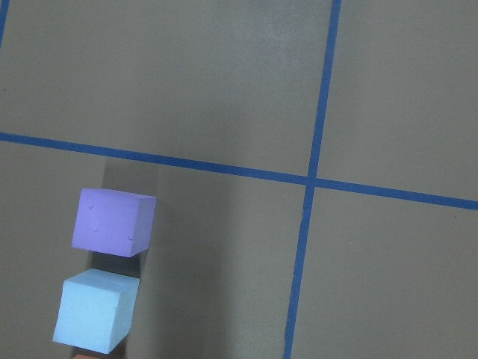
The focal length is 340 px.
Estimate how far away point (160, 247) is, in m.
0.400
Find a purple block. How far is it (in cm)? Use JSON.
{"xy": [113, 224], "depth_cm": 34.3}
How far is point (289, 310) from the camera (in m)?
0.390
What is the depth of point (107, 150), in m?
0.408
